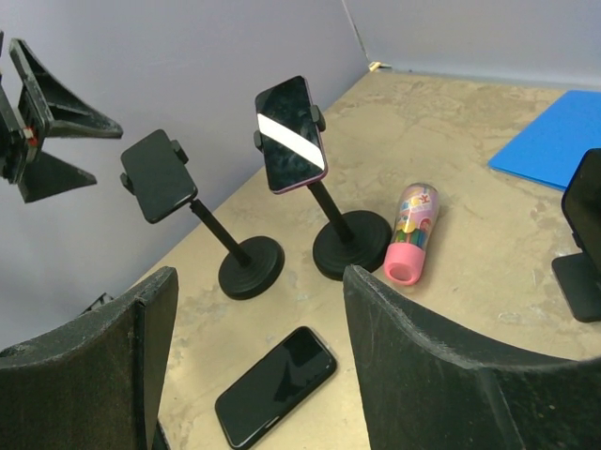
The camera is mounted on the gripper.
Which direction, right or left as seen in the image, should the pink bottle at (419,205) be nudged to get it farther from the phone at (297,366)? Right
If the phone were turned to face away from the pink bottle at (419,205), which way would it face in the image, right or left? Left
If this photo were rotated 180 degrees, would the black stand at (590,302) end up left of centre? Yes
